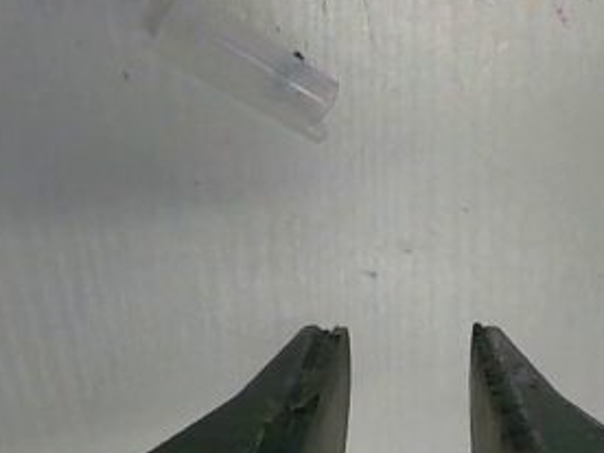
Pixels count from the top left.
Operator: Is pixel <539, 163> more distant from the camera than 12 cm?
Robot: Yes.
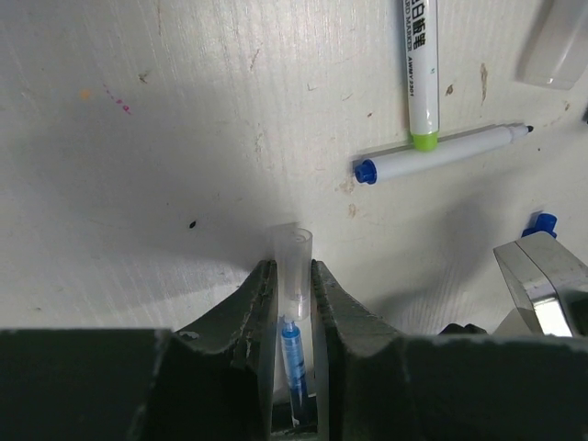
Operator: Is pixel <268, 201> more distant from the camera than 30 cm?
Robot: No.
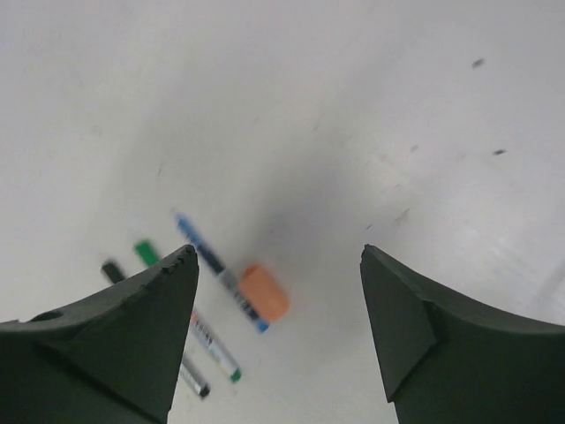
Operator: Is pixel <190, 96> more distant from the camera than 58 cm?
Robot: No.
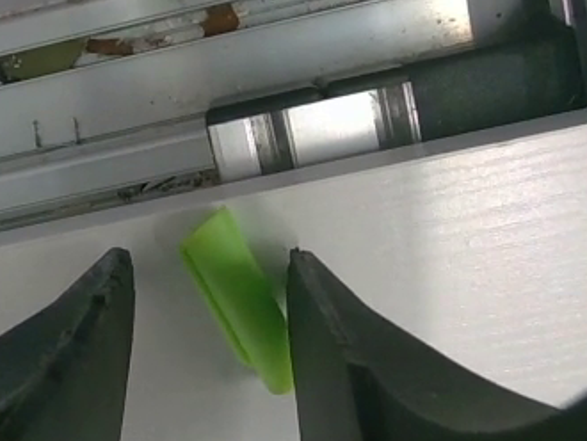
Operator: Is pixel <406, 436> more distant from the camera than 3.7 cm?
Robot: Yes.
